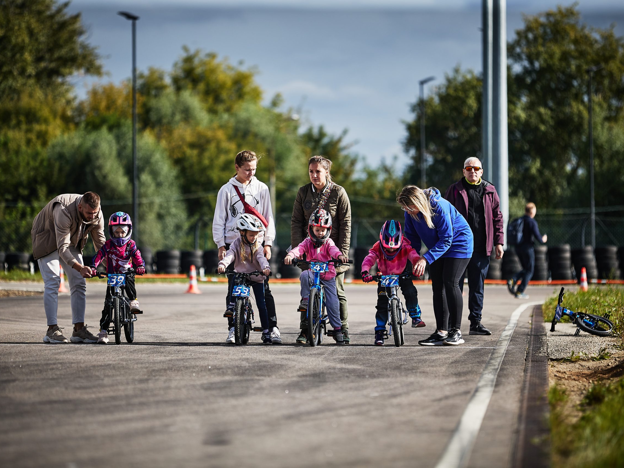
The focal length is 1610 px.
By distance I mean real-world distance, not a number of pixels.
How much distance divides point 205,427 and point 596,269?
40.7m

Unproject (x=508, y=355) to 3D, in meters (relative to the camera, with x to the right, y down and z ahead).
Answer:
(1.82, 1.13, 14.84)

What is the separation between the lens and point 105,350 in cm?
1562

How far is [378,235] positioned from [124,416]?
6437 centimetres

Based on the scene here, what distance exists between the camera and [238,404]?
10.4 m

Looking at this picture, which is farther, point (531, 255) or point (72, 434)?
point (531, 255)

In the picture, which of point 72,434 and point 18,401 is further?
point 18,401

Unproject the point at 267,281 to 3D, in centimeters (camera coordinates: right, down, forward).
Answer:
(-46, 49, 1645)

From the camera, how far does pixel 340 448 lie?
8.24m

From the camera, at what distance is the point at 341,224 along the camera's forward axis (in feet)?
55.8

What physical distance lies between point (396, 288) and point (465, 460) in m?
8.63

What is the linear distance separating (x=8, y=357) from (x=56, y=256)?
2.86 metres

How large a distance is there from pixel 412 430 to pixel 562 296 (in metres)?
11.4

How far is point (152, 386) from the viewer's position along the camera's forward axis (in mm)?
11645

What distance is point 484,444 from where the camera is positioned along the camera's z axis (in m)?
8.40

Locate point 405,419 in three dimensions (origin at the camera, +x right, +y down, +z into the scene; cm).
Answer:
(56, 111, 956)

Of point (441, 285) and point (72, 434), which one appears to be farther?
point (441, 285)

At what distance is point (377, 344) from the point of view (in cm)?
1653

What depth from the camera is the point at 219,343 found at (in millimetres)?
16769

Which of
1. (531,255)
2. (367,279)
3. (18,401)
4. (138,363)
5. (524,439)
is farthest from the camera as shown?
(531,255)

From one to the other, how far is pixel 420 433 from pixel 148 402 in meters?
2.35

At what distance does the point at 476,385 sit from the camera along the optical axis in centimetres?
1183

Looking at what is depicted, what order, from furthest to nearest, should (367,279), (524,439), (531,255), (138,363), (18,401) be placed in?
(531,255), (367,279), (138,363), (18,401), (524,439)
